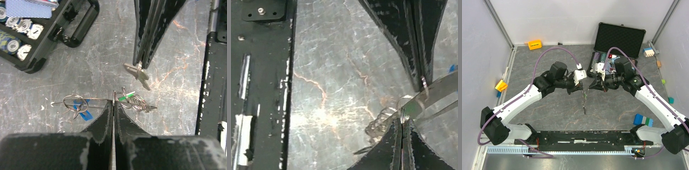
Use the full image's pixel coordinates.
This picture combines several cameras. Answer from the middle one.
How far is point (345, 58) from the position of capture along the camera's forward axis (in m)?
0.439

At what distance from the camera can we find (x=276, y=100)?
0.438m

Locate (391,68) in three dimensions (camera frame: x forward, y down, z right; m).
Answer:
(0.417, -0.026, 0.072)

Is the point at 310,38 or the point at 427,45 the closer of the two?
the point at 427,45

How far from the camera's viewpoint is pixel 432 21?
13.7cm

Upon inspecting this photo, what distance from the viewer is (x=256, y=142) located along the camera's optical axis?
0.421m

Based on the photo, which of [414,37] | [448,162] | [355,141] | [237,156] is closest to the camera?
[414,37]

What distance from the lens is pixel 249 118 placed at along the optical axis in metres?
0.434

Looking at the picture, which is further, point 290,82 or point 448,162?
point 290,82

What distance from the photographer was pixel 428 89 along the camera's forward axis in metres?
0.179

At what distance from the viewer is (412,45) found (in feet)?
0.487

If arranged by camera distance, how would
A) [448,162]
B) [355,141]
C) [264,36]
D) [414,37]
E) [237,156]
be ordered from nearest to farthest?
[414,37]
[448,162]
[355,141]
[237,156]
[264,36]

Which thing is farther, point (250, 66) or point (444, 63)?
point (250, 66)

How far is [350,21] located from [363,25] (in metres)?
0.023

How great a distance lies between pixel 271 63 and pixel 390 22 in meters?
0.352

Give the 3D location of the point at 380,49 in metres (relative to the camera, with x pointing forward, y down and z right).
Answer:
(0.432, -0.054, 0.056)

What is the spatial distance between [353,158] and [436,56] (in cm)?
19.2

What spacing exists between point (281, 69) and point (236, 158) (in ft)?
0.455

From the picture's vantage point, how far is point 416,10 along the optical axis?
0.430ft

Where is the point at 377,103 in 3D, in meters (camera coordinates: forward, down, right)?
(0.403, 0.026, 0.049)

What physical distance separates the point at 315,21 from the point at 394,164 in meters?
0.414

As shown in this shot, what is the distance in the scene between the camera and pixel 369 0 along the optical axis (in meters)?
0.120
